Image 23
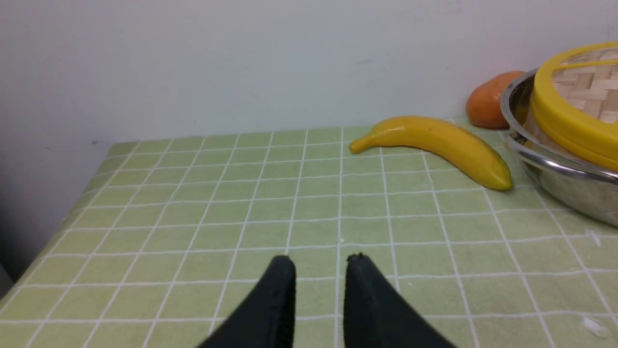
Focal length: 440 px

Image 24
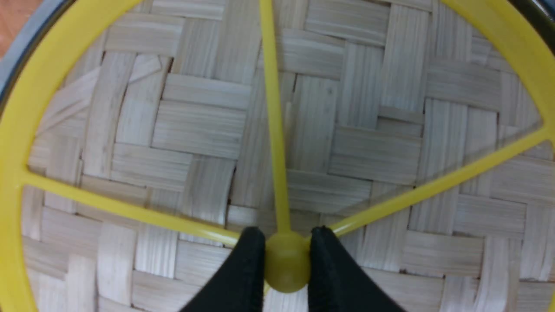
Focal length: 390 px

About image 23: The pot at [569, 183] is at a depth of thirty-four centimetres.
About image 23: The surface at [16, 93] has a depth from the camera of fifty-three centimetres.
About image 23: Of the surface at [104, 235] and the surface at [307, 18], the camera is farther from the surface at [307, 18].
